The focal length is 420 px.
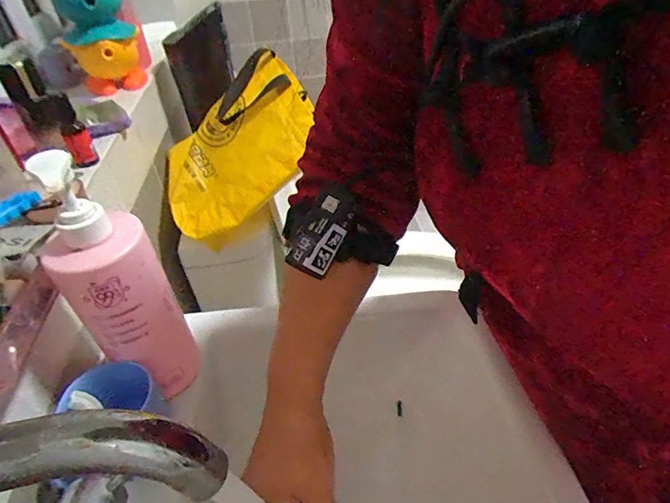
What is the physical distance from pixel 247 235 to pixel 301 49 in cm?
114.1

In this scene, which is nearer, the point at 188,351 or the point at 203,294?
the point at 188,351

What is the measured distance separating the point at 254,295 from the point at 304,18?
1292 millimetres

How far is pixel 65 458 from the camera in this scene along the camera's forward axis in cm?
16.0

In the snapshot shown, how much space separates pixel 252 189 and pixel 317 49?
4.063 ft

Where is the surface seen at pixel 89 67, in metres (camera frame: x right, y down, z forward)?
(-0.405, -0.304, 0.700)

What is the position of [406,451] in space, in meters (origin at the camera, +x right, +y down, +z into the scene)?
(0.079, 0.221, 0.467)

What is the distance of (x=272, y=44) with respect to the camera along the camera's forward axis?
1.546 meters

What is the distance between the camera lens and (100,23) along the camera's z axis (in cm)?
66.5

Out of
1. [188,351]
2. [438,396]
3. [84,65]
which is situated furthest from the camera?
[84,65]

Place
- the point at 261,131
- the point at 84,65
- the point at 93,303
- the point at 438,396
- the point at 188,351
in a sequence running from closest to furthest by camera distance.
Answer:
1. the point at 93,303
2. the point at 188,351
3. the point at 438,396
4. the point at 261,131
5. the point at 84,65

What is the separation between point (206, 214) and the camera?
65.4 centimetres

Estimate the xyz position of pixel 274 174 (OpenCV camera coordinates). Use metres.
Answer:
(-0.085, -0.109, 0.596)

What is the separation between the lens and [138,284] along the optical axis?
359 millimetres

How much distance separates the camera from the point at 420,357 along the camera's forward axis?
50.9 centimetres

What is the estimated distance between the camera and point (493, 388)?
1.550 ft

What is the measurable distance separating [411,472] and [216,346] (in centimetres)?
26.5

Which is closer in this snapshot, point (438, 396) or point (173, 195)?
point (438, 396)

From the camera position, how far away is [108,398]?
0.391 meters

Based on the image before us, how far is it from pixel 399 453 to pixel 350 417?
0.065 metres

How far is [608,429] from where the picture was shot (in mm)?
285

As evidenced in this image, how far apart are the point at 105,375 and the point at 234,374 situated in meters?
0.162

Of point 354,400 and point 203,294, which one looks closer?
point 354,400
